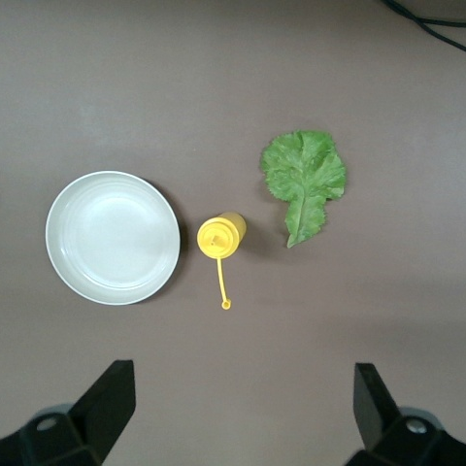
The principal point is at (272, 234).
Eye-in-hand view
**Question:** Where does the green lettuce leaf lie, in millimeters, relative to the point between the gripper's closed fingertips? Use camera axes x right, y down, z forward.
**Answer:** (54, -156, 373)

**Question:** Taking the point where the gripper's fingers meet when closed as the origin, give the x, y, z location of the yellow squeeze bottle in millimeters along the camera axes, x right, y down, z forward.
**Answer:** (-45, -61, 249)

